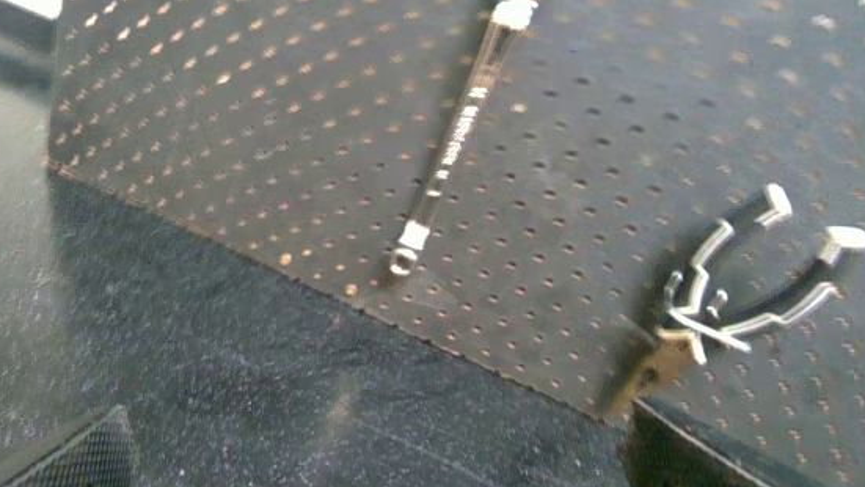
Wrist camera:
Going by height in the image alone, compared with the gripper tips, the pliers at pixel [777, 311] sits higher.
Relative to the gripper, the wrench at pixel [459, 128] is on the right.
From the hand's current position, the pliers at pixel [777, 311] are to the right.
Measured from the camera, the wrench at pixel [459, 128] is 307 millimeters away.
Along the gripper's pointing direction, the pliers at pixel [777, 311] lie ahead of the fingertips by 161 millimeters.
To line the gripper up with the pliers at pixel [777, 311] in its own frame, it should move 202 millimeters to the right and 72 millimeters down.
